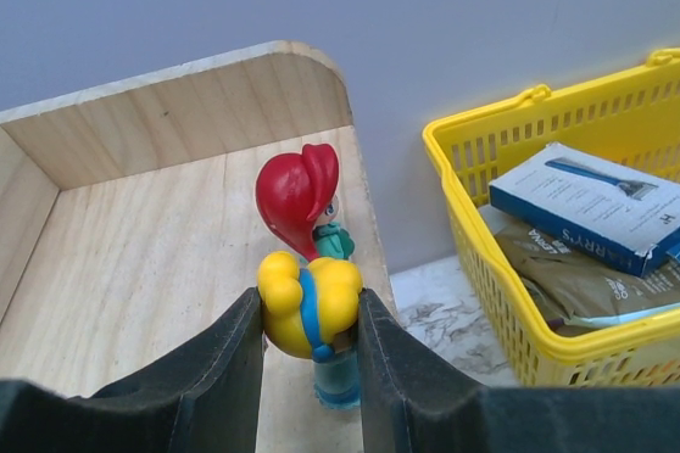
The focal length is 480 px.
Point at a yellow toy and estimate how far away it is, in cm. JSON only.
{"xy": [311, 301], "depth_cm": 12.8}
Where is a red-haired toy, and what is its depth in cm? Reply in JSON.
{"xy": [297, 203], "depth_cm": 17.8}
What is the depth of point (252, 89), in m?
0.25
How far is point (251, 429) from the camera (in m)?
0.07
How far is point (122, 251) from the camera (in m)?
0.24
